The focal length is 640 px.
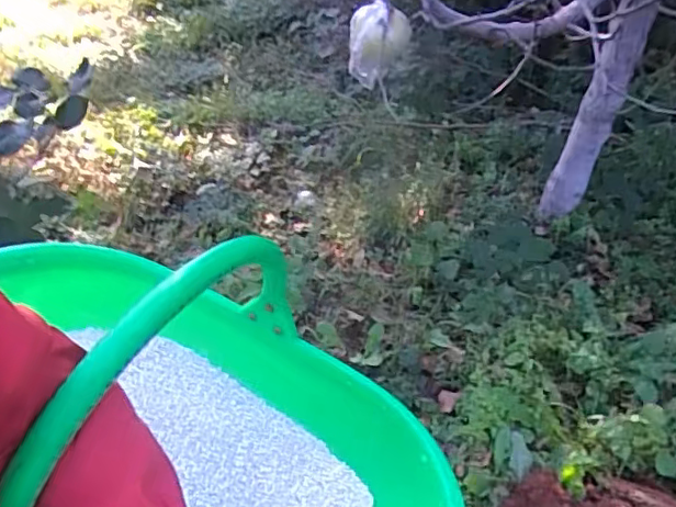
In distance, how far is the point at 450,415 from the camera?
136.2 cm

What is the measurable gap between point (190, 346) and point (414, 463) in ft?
0.910

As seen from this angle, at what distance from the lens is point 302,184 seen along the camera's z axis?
83.40 inches

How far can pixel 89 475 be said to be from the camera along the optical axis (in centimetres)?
37.8

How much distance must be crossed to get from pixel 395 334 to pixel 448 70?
1.416 m

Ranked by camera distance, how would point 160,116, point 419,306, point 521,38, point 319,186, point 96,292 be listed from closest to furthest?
1. point 96,292
2. point 521,38
3. point 419,306
4. point 319,186
5. point 160,116

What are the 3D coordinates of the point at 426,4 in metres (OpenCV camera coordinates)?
(0.158, -0.445, 1.124)

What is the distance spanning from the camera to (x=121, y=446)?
39.8 centimetres

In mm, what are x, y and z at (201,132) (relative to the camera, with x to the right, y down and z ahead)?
(-498, -445, 2350)

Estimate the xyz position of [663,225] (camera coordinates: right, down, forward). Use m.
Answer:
(1.067, -0.092, 2.034)

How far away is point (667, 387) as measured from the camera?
1.373 meters

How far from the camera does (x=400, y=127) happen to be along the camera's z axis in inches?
95.64

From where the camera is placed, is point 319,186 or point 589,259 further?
point 319,186

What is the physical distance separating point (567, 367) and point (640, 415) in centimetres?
19.6

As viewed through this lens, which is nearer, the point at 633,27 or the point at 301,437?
the point at 301,437

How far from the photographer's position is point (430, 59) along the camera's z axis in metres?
2.503

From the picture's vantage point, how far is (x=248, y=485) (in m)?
0.674

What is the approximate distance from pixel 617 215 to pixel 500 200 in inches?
15.04

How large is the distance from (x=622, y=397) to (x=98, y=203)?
161.6 cm

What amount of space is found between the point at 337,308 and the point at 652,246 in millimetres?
1043

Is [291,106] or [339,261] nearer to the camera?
[339,261]

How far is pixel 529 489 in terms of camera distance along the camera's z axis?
47.58 inches

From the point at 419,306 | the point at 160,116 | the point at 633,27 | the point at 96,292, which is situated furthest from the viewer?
the point at 160,116
